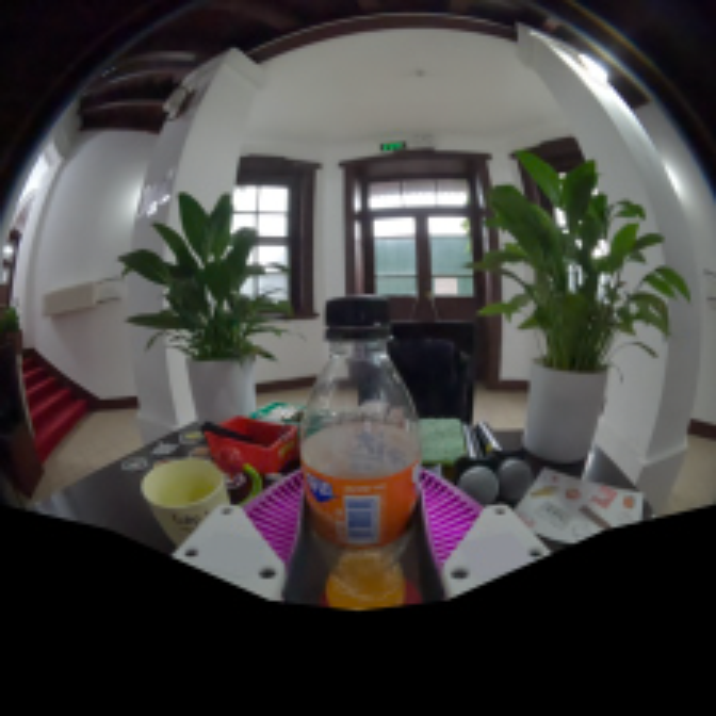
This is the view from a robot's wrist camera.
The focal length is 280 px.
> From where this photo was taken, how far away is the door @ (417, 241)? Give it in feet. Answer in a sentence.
The camera sees the door @ (417, 241) at a depth of 10.9 feet.
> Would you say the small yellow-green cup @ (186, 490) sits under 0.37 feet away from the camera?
No.
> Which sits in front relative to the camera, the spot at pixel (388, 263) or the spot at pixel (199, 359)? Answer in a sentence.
The spot at pixel (388, 263) and the spot at pixel (199, 359) differ in depth, and the closer of them is the spot at pixel (199, 359).
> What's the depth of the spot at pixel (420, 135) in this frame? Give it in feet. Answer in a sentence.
Measured from the camera, the spot at pixel (420, 135) is 8.8 feet away.
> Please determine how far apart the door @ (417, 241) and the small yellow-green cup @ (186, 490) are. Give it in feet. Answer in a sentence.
Measured in 3D, the distance from the door @ (417, 241) to the small yellow-green cup @ (186, 490) is 11.8 feet.
